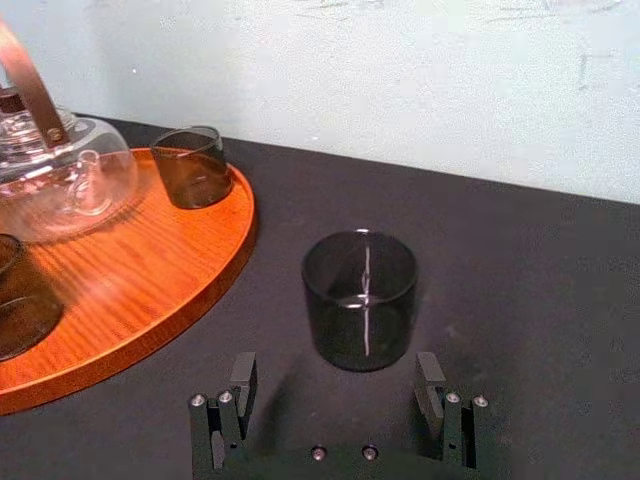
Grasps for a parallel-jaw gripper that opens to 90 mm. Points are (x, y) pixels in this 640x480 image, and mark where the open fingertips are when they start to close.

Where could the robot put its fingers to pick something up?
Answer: [[288, 300], [432, 300]]

